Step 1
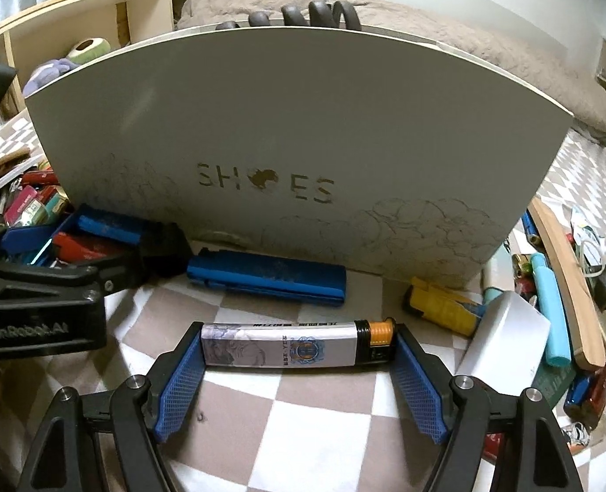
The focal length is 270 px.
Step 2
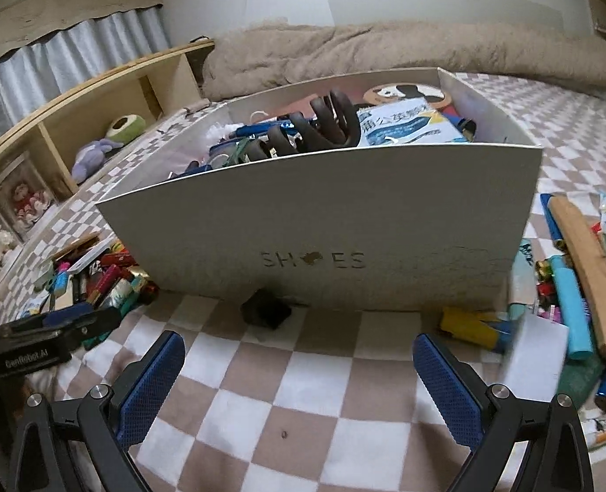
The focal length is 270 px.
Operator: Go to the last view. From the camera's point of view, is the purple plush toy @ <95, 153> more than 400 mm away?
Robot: yes
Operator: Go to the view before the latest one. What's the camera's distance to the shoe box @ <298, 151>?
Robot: The shoe box @ <298, 151> sits about 99 mm away.
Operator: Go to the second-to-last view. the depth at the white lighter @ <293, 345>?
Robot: The camera is 95 mm from the white lighter @ <293, 345>.
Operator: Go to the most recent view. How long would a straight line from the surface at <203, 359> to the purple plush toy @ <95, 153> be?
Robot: I get 810 mm.
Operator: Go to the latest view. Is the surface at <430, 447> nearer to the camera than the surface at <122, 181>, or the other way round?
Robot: The surface at <430, 447> is the nearer one.
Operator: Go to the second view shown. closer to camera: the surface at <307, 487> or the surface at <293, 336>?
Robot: The surface at <307, 487> sits closer.
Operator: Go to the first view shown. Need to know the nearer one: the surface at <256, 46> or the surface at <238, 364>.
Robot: The surface at <256, 46> is closest.
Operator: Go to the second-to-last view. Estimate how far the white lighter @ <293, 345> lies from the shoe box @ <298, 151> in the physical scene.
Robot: About 73 mm, straight-line.
